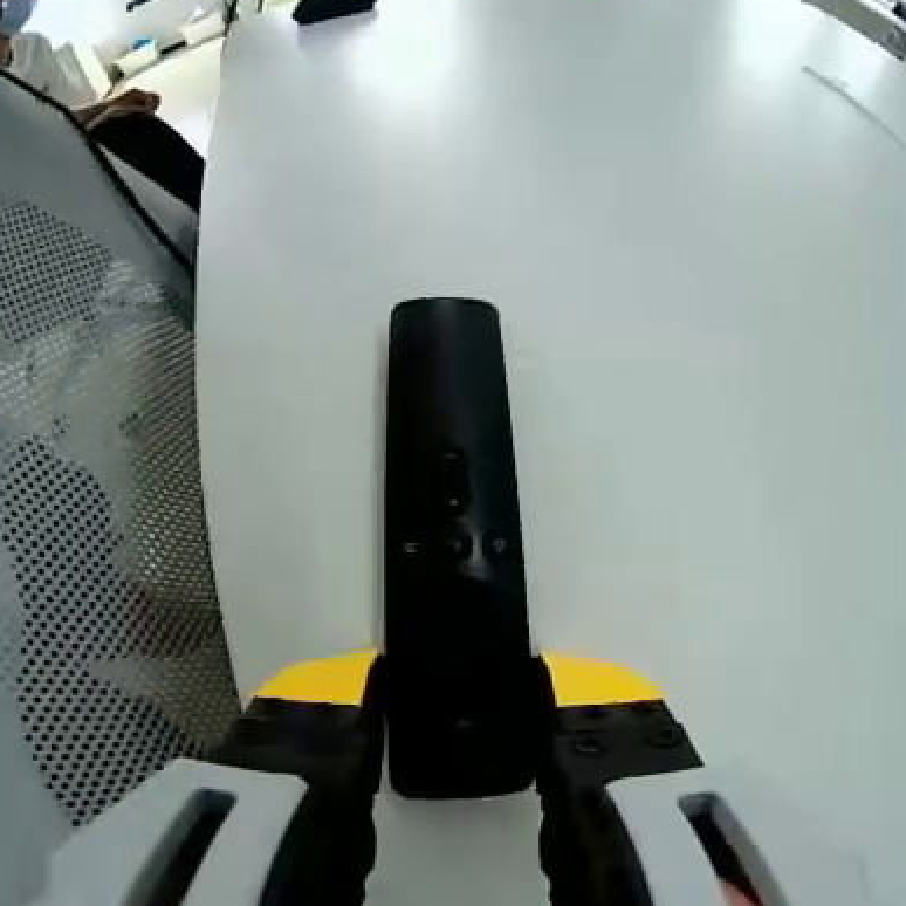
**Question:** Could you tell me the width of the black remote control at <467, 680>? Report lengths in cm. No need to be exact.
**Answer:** 3 centimetres

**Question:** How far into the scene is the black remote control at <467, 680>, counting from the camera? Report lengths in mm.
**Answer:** 107 millimetres

